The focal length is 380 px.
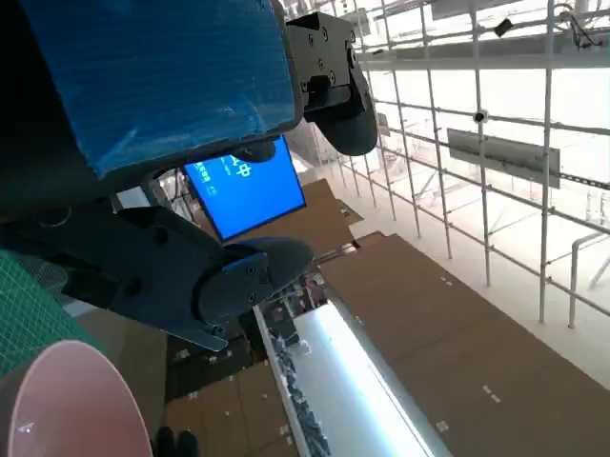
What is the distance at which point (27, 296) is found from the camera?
0.437 metres

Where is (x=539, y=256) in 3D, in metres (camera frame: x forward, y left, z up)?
(3.142, -2.002, -0.218)

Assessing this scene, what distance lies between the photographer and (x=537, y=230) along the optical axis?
312.1 centimetres

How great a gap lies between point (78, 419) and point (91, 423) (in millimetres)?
11

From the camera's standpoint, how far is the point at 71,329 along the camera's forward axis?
516 mm

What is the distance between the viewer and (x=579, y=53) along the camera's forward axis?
225.7 centimetres

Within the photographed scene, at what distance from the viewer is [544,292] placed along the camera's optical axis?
3.015 m

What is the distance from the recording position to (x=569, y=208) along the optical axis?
9.200ft

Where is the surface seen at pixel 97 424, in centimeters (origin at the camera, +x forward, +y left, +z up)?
(31.3, 17.4, -16.4)

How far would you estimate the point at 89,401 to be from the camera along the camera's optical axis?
1.032 ft

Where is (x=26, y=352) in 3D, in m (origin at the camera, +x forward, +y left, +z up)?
(0.398, 0.299, -0.131)

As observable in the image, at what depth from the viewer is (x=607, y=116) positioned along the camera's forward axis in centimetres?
232.9

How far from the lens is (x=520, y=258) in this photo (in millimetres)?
3306
